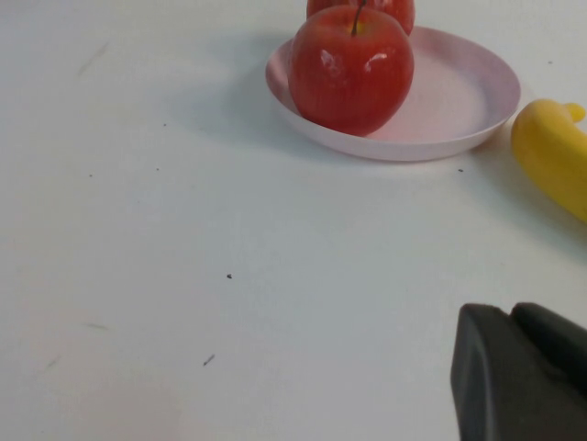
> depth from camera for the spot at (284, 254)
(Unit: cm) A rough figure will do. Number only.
30
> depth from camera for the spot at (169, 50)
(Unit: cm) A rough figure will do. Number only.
48
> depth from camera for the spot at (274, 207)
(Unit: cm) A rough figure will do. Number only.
33
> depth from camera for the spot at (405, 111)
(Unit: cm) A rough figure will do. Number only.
40
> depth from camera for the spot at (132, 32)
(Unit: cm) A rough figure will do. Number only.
51
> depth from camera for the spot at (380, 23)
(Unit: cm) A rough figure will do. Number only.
33
